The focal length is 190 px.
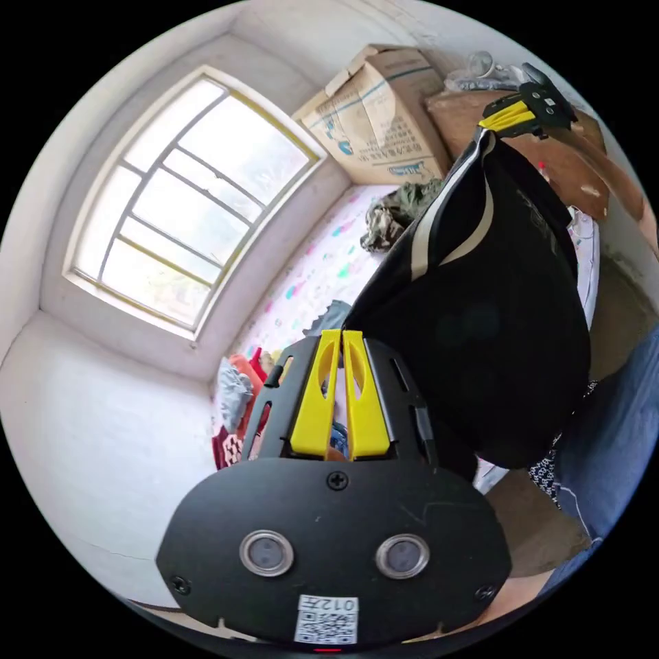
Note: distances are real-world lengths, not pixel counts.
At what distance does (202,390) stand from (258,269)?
179.0 centimetres

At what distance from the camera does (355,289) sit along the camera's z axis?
4.194 feet

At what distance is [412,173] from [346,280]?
3.409 ft

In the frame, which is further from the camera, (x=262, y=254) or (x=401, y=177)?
(x=262, y=254)

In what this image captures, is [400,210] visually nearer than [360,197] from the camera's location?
Yes

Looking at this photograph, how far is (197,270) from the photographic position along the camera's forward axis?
1806 millimetres

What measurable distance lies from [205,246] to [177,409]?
1.886 metres

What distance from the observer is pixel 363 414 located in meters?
0.073

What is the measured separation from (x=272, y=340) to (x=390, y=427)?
177.9 centimetres

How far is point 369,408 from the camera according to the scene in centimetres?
7.5

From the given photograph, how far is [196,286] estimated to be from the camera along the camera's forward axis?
188.1 centimetres

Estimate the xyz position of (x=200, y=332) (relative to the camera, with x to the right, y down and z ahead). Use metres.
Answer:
(-1.641, -0.033, 2.031)

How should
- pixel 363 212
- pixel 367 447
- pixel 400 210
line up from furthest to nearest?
pixel 363 212 → pixel 400 210 → pixel 367 447

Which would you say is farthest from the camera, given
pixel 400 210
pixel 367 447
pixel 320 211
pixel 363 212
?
pixel 320 211

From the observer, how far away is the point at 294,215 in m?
1.897

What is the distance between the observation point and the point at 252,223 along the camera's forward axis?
1885 millimetres

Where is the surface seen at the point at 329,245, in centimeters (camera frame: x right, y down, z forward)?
(-4.5, -85.6, 172.3)

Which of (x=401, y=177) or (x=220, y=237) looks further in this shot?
(x=220, y=237)

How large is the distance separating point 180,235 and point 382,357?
2414 mm

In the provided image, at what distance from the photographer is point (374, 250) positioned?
122.1cm

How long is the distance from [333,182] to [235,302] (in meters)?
1.842

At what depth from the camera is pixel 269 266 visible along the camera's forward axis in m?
2.099

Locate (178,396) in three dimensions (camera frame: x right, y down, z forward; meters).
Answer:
(-1.908, 0.747, 1.827)
